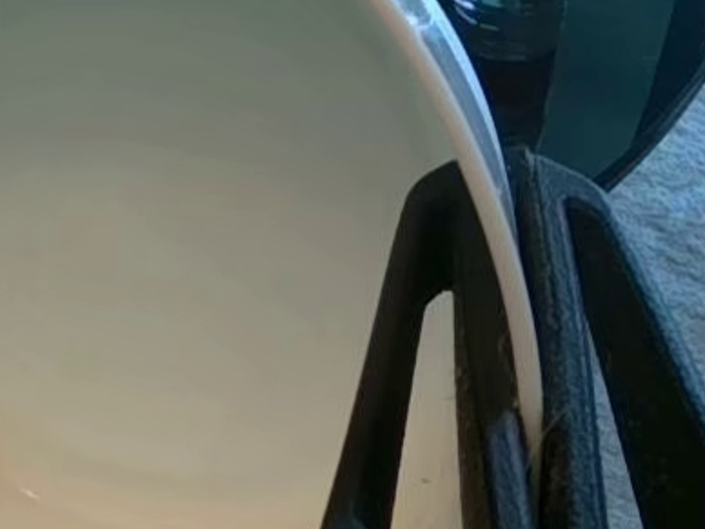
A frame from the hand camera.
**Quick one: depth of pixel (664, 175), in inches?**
43.4 inches

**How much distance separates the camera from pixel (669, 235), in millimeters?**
1054 millimeters

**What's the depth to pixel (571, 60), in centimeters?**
57.7 centimeters

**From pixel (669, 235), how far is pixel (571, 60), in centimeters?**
51.6 centimeters

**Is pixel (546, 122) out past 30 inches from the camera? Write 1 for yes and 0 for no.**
0

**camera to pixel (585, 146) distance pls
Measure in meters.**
0.534 meters

